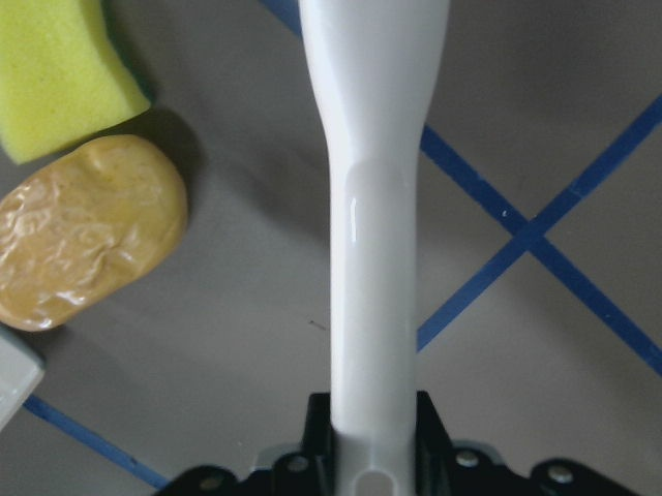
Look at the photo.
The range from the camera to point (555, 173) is 0.216 meters.
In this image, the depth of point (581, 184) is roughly 0.217 meters.
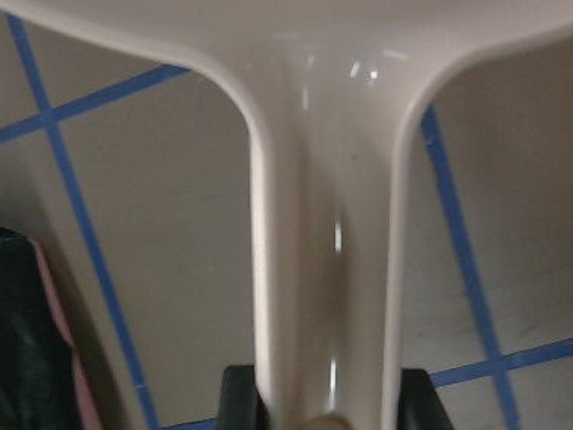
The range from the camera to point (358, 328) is 0.148 meters.
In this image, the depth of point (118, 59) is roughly 0.452 meters.
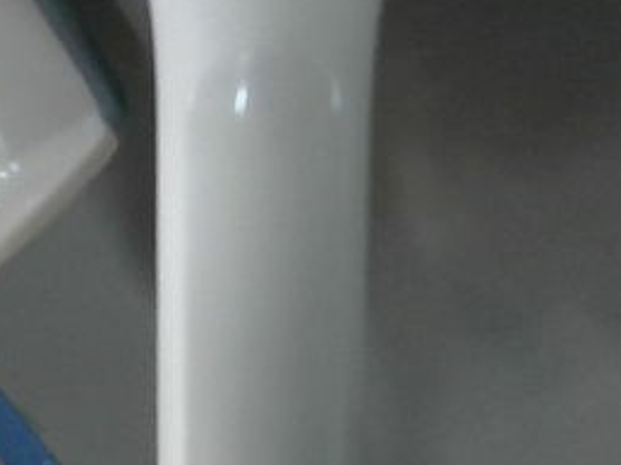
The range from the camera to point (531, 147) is 0.174 meters.
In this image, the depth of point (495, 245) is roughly 0.181 meters.
